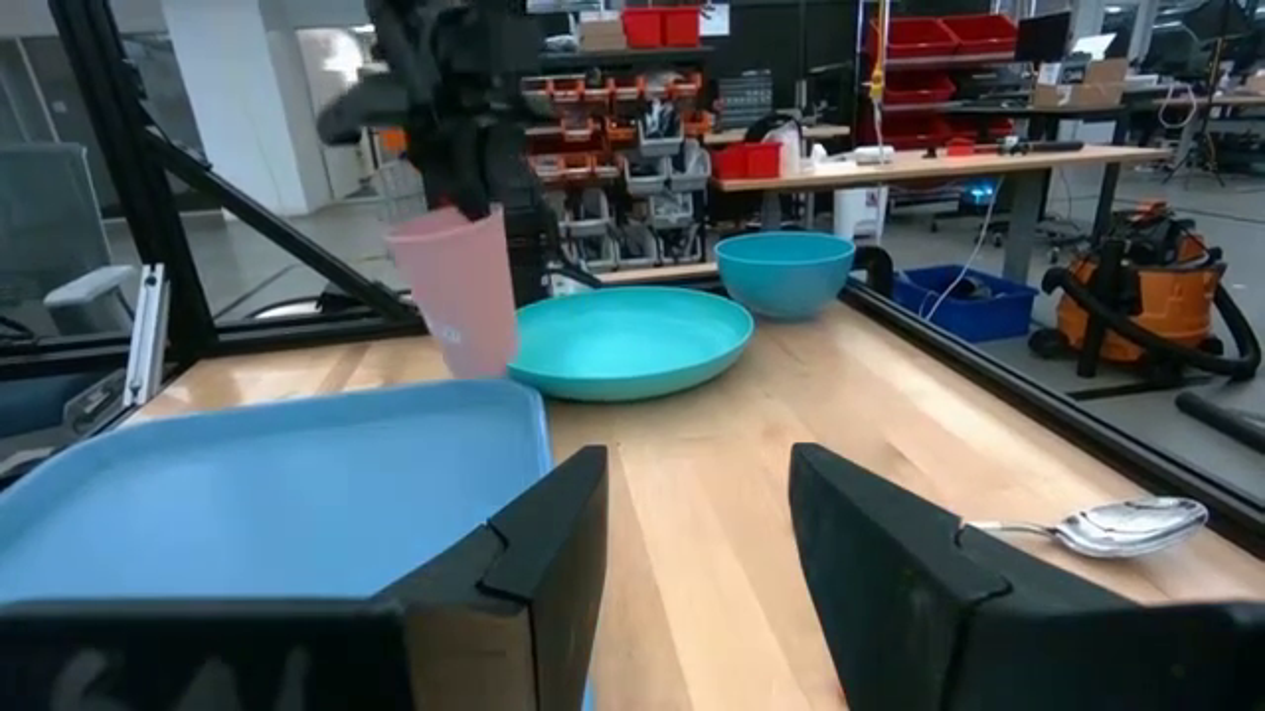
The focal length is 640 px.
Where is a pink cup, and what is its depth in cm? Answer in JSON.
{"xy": [459, 291], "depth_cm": 43.6}
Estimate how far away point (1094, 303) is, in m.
2.292
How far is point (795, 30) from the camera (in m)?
4.253
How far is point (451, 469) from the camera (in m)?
0.449
